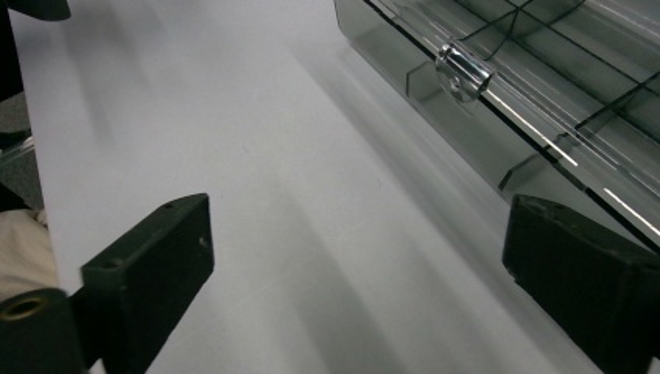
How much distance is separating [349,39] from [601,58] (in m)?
0.124

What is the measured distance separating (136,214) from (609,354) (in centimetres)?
18.2

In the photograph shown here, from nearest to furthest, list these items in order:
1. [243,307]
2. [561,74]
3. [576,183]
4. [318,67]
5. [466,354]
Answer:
[576,183]
[466,354]
[243,307]
[561,74]
[318,67]

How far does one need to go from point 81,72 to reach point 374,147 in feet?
0.676

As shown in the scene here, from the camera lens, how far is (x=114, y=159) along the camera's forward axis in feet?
0.610

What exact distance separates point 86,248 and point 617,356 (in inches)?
7.82

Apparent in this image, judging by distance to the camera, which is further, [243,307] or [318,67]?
[318,67]

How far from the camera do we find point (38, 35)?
0.833 feet

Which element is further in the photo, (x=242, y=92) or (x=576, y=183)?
(x=242, y=92)

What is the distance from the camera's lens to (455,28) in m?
0.185

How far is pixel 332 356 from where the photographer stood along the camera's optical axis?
12.5 centimetres

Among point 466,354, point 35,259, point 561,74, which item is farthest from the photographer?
point 35,259

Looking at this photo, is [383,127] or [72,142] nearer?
[383,127]

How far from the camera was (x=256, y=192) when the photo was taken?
0.161 meters

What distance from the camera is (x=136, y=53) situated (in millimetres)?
225

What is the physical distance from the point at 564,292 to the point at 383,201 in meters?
0.084

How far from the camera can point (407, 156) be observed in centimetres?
15.7

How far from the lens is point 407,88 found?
152 millimetres

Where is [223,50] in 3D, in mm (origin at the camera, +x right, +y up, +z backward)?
(-66, 85, -211)

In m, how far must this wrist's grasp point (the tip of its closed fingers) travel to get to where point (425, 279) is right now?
0.045

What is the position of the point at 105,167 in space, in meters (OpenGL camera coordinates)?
(-0.123, 0.010, -0.185)

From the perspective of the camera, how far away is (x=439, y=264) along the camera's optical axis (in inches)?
5.24

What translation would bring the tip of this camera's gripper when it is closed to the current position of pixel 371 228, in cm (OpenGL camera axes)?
(0.9, -1.1, -3.2)

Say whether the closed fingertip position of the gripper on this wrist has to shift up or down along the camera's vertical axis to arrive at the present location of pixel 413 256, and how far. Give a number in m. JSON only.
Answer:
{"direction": "down", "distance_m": 0.022}

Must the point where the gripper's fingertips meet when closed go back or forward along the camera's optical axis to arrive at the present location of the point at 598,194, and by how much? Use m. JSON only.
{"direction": "back", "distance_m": 0.023}

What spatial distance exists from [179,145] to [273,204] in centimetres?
6.8

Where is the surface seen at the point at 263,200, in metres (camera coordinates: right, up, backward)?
(-0.031, -0.006, -0.159)
